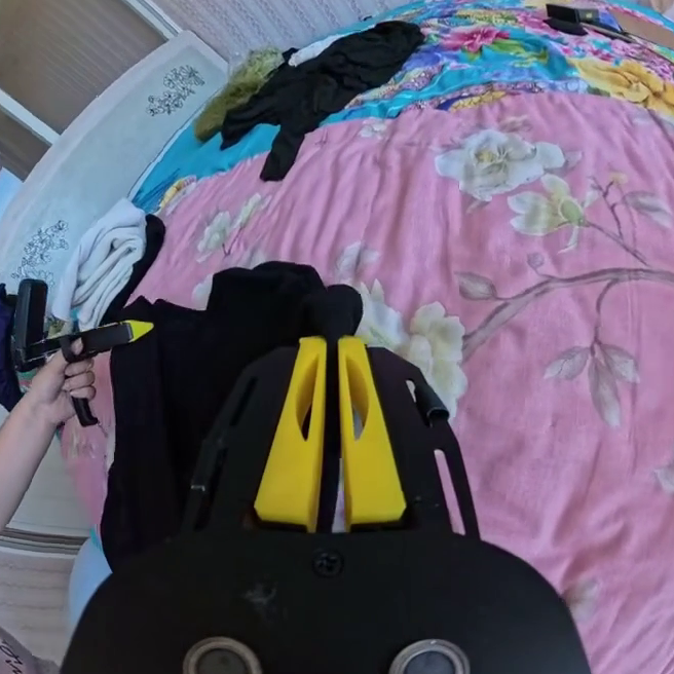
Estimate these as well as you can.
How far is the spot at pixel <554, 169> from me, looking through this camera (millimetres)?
Around 210 mm.
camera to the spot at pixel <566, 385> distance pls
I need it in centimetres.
About 16.4 cm.
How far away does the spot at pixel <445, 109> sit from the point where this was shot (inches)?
Estimated at 13.8 in.
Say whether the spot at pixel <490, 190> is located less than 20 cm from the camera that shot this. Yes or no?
No
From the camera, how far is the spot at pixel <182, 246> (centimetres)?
It's roughly 53.8 cm from the lens.
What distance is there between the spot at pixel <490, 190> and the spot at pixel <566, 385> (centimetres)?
It's about 19.2 cm.
